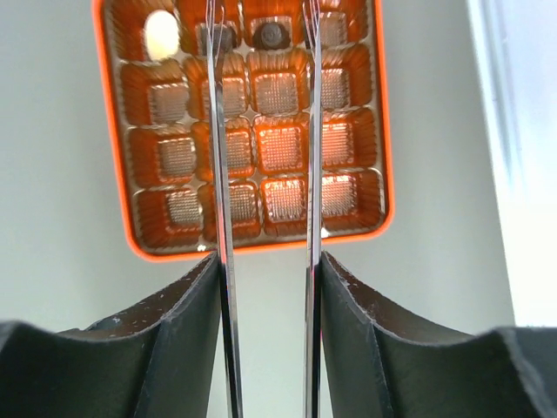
> Pixel (474, 73) — depth? In cm, please. Just the number.
28.5
> Which is nearest the camera out of pixel (100, 124) and pixel (137, 325)?
pixel (137, 325)
> Please report the distance between the lens and pixel (329, 73). In cm, please. Just the number.
26.7
> Is pixel (38, 145) nearer than 10 cm to the camera or not? Yes or no?
no
